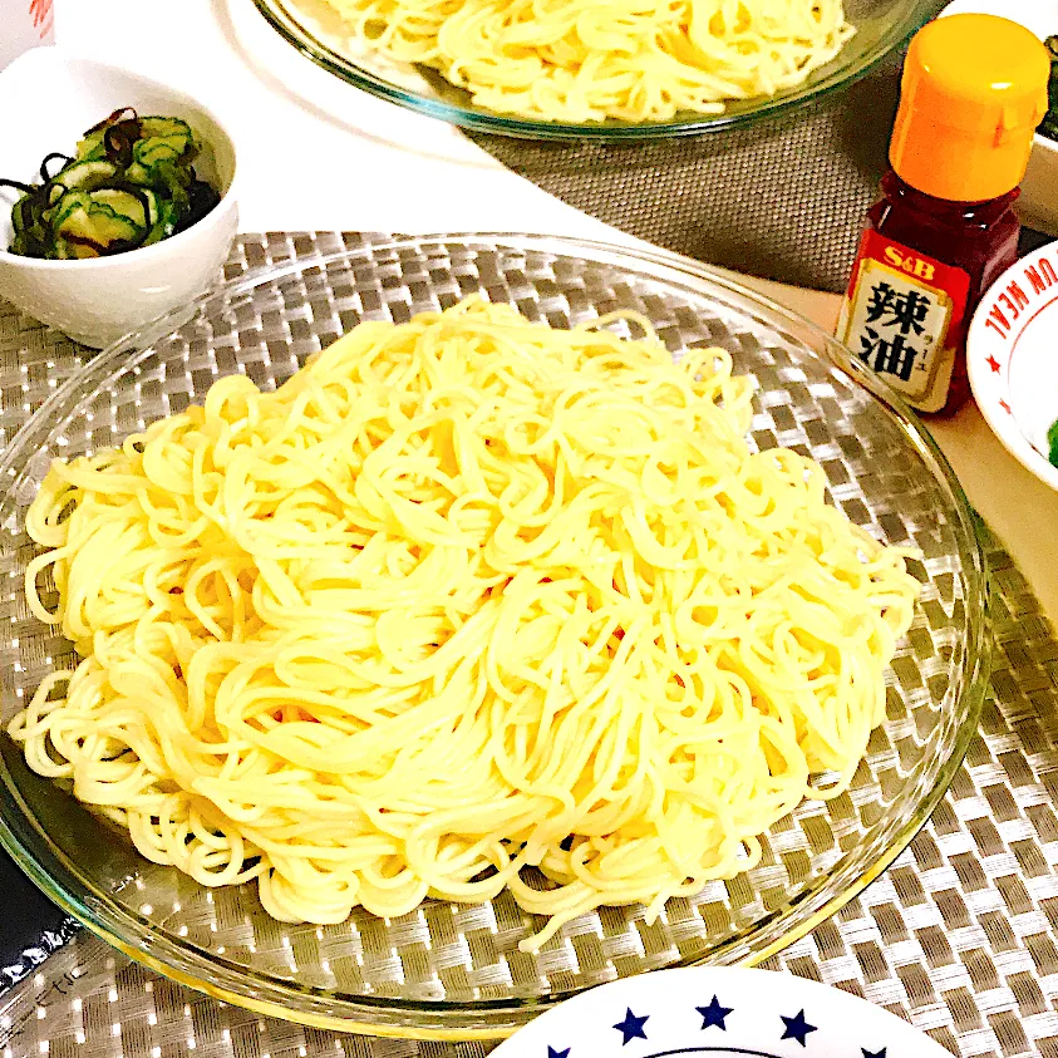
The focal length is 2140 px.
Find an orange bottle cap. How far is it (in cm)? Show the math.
Position in the image: (970, 106)
Endpoints: (940, 198), (997, 18)
Apparent size = √((997 − 940)² + (198 − 18)²) = 189 px
True size ≈ 4.4 cm
Depth = focal length × true size ÷ apparent size = 2140 × 4.4 ÷ 189 = 49.8 cm
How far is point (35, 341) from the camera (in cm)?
58.4
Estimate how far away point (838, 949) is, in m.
0.47
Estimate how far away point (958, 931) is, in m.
0.47
